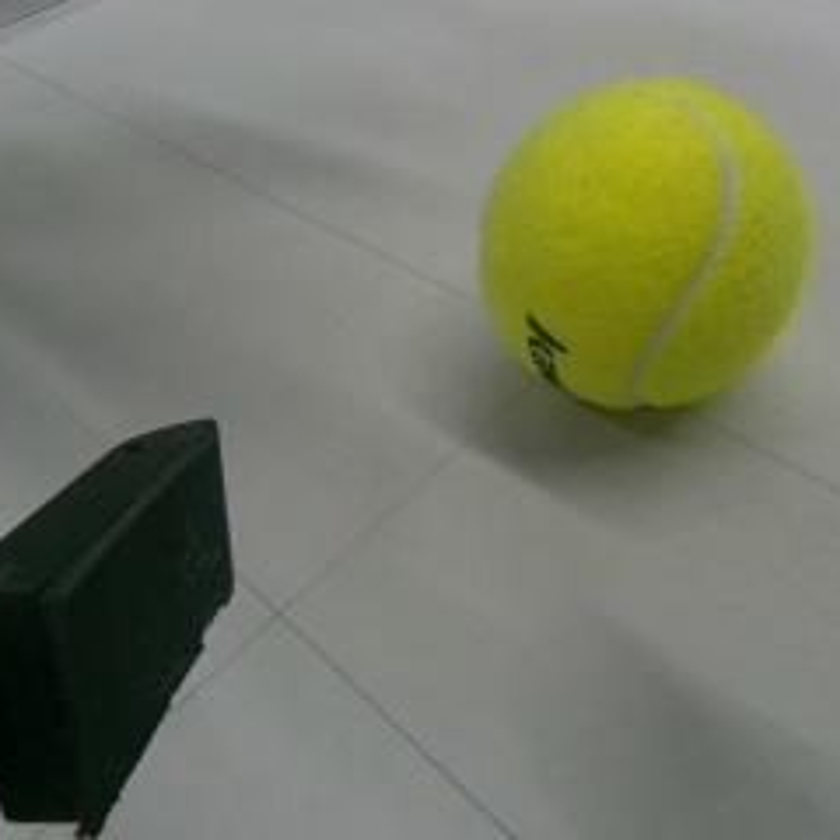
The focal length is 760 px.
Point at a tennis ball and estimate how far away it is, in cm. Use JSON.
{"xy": [645, 215], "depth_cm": 13.1}
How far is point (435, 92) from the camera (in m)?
0.286
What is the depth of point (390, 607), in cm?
15.1
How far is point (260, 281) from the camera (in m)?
0.222
